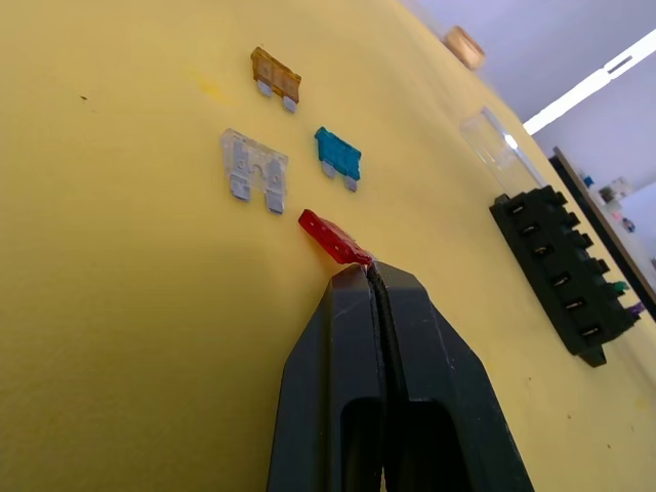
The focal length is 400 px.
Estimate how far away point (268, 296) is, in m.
0.096
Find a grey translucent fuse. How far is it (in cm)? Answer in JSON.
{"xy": [254, 170], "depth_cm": 11.7}
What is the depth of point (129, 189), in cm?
8.9
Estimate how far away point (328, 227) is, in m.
0.117
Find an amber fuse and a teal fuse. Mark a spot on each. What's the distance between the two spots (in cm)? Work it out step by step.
Amber fuse: at (276, 75), depth: about 15.7 cm
Teal fuse: at (337, 155), depth: about 15.6 cm
Difference across the image: about 3.9 cm
Depth difference = 15.7 - 15.6 = 0.1 cm
Distance = sqrt(difference across the image^2 + depth difference^2) = sqrt(3.9^2 + 0.1^2) = 3.9 cm
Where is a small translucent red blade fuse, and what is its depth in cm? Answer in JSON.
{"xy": [335, 238], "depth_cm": 11.3}
